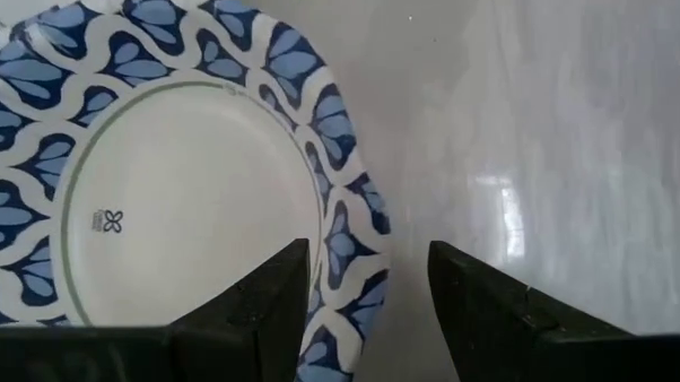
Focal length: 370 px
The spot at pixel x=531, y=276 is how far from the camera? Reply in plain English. Estimated at 0.15 metres.
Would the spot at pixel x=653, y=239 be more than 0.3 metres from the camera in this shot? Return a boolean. false
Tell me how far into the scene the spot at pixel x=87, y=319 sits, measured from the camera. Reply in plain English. Depth: 0.17 metres.
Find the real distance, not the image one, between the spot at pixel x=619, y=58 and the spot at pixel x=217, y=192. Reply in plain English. That's roughly 0.19 metres.
